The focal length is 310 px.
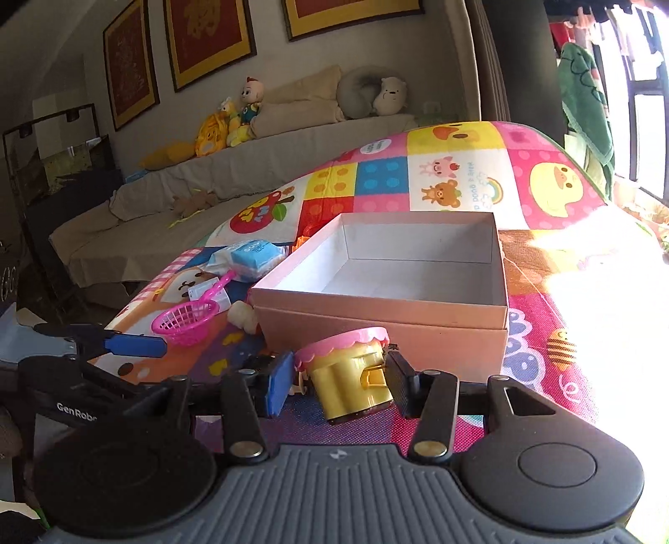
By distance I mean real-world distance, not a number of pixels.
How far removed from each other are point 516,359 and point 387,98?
50.69 inches

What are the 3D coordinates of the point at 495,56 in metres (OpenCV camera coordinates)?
(0.474, -0.678, 0.659)

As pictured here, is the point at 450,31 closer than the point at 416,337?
No

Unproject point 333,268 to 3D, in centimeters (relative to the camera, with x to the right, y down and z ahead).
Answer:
(-0.5, -1.8, 40.0)

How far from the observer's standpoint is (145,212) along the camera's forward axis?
6.191 feet

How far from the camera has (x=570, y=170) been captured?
454mm

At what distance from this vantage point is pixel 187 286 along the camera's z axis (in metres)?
0.462

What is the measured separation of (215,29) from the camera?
1318mm

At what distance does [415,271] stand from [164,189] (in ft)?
6.310

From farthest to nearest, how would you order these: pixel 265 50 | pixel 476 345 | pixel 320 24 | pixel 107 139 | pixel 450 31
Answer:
pixel 107 139
pixel 265 50
pixel 320 24
pixel 450 31
pixel 476 345

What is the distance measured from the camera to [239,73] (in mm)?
1445

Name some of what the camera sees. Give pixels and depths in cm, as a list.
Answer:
- blue-and-white tissue pack (250, 257): 40.7 cm
- open pink cardboard box (425, 342): 21.0 cm
- pink toy basket (186, 320): 35.3 cm
- pink frilled lid (351, 372): 13.5 cm

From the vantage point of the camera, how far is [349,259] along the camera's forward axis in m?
0.434

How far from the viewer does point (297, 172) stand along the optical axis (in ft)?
4.496

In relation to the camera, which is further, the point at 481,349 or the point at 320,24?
the point at 320,24

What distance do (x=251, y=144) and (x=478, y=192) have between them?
1.257m

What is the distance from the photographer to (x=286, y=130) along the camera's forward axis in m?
1.338

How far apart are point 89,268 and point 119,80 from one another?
165.1 centimetres
